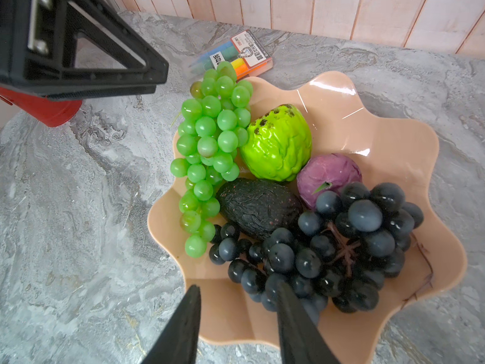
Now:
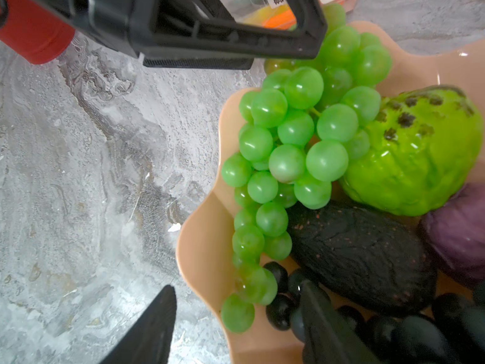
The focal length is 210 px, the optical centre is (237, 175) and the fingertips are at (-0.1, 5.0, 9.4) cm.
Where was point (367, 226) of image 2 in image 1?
[259, 187]
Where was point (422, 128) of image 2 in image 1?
[269, 125]
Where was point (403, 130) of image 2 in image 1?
[261, 127]
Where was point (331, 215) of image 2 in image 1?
[242, 185]
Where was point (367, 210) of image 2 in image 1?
[263, 180]
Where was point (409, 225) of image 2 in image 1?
[287, 186]
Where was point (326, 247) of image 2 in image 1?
[237, 203]
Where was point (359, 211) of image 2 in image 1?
[258, 181]
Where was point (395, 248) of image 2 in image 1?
[272, 196]
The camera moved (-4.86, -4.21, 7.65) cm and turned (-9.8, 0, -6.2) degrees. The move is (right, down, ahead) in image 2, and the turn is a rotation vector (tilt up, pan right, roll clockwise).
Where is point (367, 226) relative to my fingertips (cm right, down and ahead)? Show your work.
Same point in image 1: (259, 187)
Lens distortion: small
With the camera's turn undone = (259, 187) rotated by (9.8, 0, 6.2) degrees = (260, 153)
Parallax in x = 260 − 367 = -107 px
Pixels from centre = 260 − 237 = 23 px
Depth = (focal length × move right − pixels from centre × move ahead) / parallax = (210 × (-4.86) − 23 × 7.65) / (-107) = (-1020.6 − 175.95) / (-107) = -1196.55 / (-107) = 11.2 cm
Right of the camera = (x − centre x) × depth / focal length = (367 − 237) × 11.2 / 210 = 6.9 cm
Down from the camera = (y − centre y) × depth / focal length = (226 − 175) × 11.2 / 210 = 2.7 cm
Offset = (right, down, depth) − fingertips = (6.9, 2.7, 11.2) − (-0.1, 5.0, 9.4) = (7.0, -2.3, 1.8) cm
Would the fingertips close on that exact spot? no
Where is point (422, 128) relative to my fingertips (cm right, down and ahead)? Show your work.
Same point in image 1: (269, 125)
Lens distortion: small
With the camera's turn undone = (269, 125) rotated by (9.8, 0, 6.2) degrees = (278, 89)
Parallax in x = 278 − 422 = -144 px
Pixels from centre = 278 − 237 = 41 px
Depth = (focal length × move right − pixels from centre × move ahead) / parallax = (210 × (-4.86) − 41 × 7.65) / (-144) = (-1020.6 − 313.65) / (-144) = -1334.25 / (-144) = 9.3 cm
Right of the camera ≈ 8.4 cm
Down from the camera ≈ -2.0 cm
Offset = (right, down, depth) − fingertips = (8.4, -2.0, 9.3) − (-0.1, 5.0, 9.4) = (8.5, -7.0, -0.1) cm
Would the fingertips close on that exact spot? no
